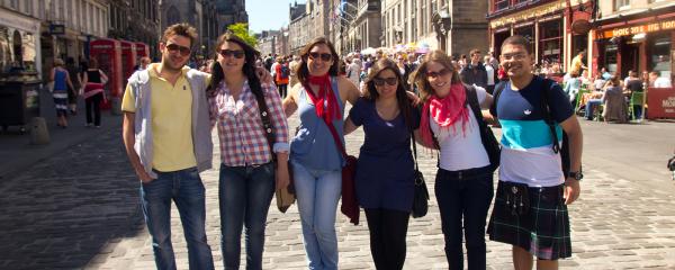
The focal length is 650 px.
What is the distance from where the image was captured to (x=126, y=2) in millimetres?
55062

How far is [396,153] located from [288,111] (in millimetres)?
907

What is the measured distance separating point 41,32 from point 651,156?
30.8 meters

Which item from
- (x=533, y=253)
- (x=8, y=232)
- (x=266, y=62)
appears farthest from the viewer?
(x=266, y=62)

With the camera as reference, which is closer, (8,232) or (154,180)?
(154,180)

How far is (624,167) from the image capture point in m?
9.72

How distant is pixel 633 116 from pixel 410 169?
15100mm

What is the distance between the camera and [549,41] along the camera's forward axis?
102 feet

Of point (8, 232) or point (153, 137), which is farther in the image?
point (8, 232)

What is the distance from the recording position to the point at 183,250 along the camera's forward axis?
561 centimetres

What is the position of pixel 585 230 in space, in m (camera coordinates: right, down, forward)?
(2.35, 0.90, 6.17)

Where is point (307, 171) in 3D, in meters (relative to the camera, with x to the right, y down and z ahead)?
(-0.19, 0.23, 4.18)

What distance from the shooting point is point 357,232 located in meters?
6.17

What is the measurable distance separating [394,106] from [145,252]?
272 centimetres

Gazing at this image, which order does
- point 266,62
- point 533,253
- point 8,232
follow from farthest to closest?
point 266,62 > point 8,232 > point 533,253

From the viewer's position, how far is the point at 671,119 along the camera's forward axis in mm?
16859

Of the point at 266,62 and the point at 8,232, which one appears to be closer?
the point at 8,232

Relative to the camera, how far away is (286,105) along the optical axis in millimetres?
4535

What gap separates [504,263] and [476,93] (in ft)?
5.37

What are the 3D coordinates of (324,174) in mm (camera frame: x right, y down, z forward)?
(-83, 256, 4180)

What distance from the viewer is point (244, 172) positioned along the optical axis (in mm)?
4066

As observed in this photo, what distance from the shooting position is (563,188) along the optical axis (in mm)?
3797

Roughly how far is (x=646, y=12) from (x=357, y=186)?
20796 mm
